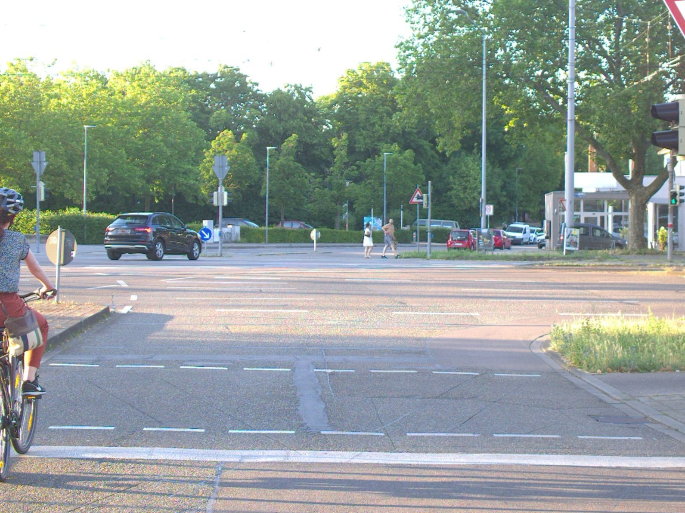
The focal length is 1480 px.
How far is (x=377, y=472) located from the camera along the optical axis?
9.61m

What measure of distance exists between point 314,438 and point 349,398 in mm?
2728

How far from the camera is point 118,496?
864cm

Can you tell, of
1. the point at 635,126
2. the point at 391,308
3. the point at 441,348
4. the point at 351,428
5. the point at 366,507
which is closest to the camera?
the point at 366,507

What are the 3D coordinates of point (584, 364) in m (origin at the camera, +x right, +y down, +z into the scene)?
(2.84, 1.26, 17.34)

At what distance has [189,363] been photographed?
16370 millimetres

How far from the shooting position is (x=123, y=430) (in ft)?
37.1

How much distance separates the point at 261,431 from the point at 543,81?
197 feet

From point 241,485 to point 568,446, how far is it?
3.06m

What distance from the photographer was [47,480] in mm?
9071

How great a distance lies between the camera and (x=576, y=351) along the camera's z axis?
18295 mm

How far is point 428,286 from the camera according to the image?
107 ft

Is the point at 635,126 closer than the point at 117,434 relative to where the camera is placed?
No

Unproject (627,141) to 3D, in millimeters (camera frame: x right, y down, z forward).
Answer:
(12380, -4973, 64063)

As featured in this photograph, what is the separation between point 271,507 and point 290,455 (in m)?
1.90

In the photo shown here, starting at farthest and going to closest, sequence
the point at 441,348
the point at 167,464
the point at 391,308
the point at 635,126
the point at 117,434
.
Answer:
1. the point at 635,126
2. the point at 391,308
3. the point at 441,348
4. the point at 117,434
5. the point at 167,464

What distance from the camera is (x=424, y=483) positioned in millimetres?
9332

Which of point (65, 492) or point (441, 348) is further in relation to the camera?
point (441, 348)

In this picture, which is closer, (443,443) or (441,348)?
(443,443)

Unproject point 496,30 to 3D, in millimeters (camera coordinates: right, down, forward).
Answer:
(6783, -9885, 64896)

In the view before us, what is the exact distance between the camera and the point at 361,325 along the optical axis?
23.1 m

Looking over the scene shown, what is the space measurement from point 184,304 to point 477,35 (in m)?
49.3

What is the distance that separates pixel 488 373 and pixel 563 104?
61479 millimetres
